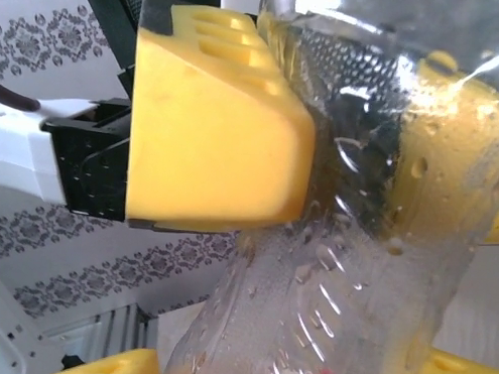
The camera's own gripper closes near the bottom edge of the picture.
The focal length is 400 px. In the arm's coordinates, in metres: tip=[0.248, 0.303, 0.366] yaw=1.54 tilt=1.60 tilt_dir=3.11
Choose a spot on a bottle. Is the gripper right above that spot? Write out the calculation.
Bottle: pixel (356, 275)
Going straight down, the gripper lands at: (278, 367)
Gap right in the picture ≈ 0.019 m
Gap up in the picture ≈ -0.015 m, ignoring height (the point only appears above the landing spot because of the viewpoint)
Picture right, in the arm's axes = (cos(yaw), sin(yaw)) = (cos(1.54), sin(1.54)) = (0.031, 1.000)
Picture up, in the arm's axes = (-sin(yaw), cos(yaw)) = (-1.000, 0.031)
Move = gap right × picture right + gap up × picture up = 0.019 × (0.031, 1.000) + (-0.015) × (-1.000, 0.031) = (0.016, 0.019) m
Target = tip + move = (0.248, 0.303) + (0.016, 0.019) = (0.264, 0.322) m
Length of the move = √(0.016² + 0.019²) = 0.025 m
Lined up (within 0.02 m)? 0.025 ≥ 0.02, so no
